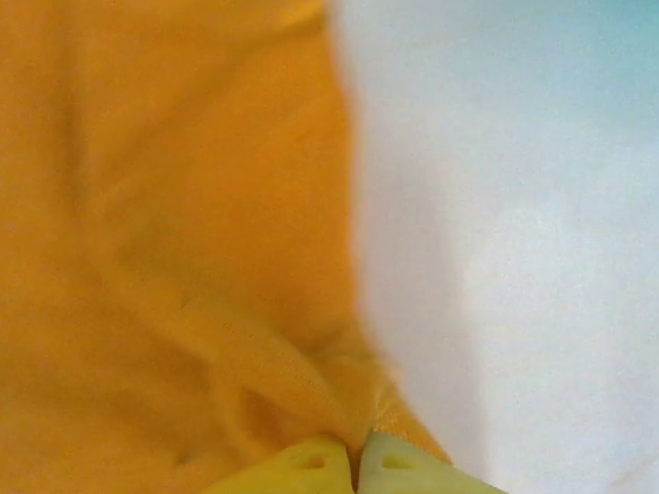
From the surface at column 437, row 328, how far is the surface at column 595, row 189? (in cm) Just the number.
7.5

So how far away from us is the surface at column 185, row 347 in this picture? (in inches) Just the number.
5.3

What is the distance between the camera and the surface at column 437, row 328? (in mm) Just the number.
170

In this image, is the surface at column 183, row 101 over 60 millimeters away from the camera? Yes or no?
Yes.

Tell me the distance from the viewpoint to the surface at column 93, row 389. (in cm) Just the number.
13.2

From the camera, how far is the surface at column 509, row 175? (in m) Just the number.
0.170

